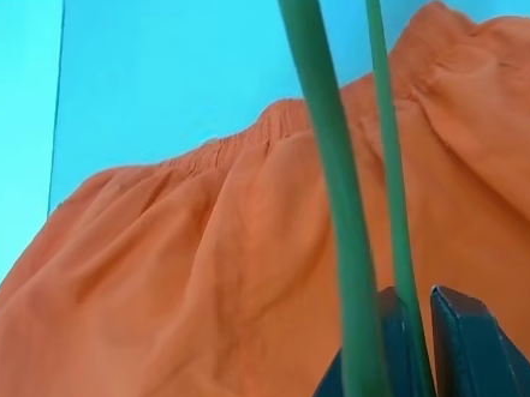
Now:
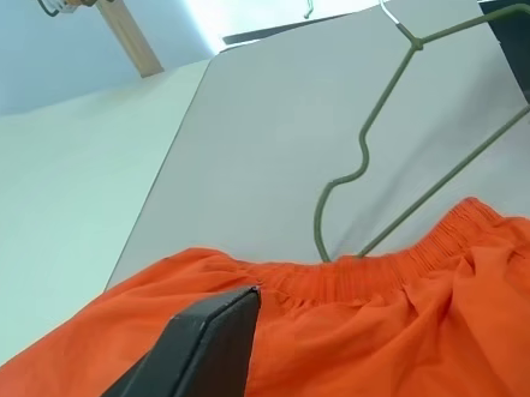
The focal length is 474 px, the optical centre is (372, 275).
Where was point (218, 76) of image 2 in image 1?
out of view
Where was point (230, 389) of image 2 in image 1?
on the gripper
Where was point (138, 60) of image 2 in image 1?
out of view
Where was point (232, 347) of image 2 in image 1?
on the gripper
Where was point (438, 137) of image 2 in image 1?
out of view
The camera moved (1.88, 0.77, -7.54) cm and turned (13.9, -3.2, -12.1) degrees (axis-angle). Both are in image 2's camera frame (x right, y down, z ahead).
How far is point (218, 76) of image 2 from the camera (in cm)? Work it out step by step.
In image 1: out of view, so can't triangulate
Depth by eye ≈ 62.9 cm
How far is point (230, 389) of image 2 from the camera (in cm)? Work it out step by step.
In image 1: it moves with the camera, so can't triangulate
Depth by eye ≈ 8.4 cm
